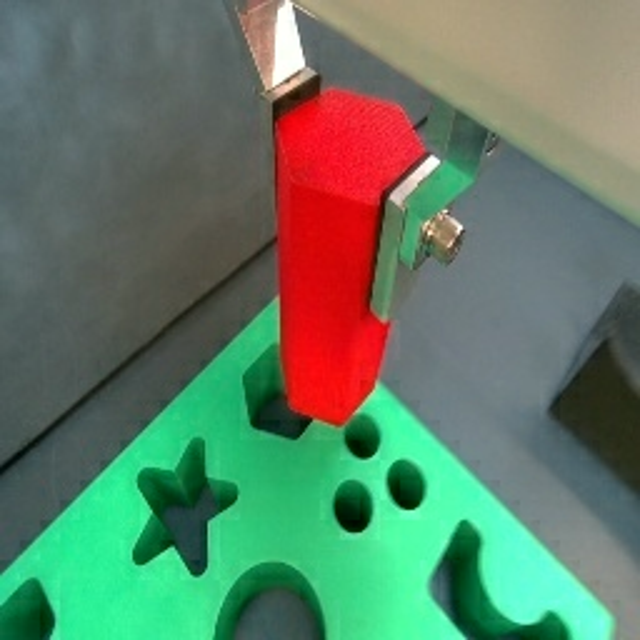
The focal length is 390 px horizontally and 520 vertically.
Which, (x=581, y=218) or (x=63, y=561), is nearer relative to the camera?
(x=63, y=561)

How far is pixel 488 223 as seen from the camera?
39.5cm

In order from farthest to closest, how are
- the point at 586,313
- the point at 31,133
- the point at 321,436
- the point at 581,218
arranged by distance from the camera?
the point at 581,218 > the point at 586,313 > the point at 31,133 > the point at 321,436

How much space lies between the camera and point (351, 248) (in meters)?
0.12

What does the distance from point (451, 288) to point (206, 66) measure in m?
0.26

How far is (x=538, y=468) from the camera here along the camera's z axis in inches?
10.87

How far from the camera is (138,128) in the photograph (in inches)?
11.65

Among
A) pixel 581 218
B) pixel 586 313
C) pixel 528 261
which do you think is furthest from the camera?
pixel 581 218

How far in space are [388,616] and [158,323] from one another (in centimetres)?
23.0

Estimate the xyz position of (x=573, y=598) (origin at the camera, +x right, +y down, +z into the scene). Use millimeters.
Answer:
(130, 103, 193)

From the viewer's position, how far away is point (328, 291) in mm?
132

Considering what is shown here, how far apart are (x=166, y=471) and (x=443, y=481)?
0.16m

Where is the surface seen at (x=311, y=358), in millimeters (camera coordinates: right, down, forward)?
(0, 11, 157)

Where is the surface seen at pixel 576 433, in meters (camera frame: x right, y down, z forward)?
(0.194, 0.061, 0.285)

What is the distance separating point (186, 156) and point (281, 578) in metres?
0.25

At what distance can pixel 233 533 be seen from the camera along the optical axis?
0.20 metres

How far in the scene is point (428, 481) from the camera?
218 mm

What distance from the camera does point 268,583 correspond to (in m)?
0.22

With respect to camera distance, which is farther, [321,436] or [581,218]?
[581,218]

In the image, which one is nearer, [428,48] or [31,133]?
[428,48]

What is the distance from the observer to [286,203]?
0.12 meters

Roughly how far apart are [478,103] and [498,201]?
0.39 m

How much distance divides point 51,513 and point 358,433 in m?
0.20
